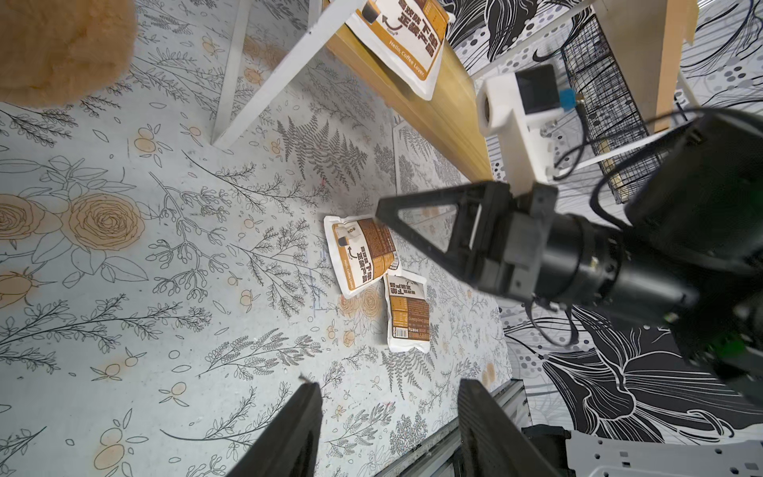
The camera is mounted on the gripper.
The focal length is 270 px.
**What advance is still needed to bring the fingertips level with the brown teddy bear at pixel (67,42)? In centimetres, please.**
The brown teddy bear at pixel (67,42) is 11.1cm ahead.

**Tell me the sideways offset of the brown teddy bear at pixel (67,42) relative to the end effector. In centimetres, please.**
Should be 17.0cm to the left.

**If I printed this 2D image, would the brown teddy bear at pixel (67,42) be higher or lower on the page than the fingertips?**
The brown teddy bear at pixel (67,42) is higher in the 2D image.

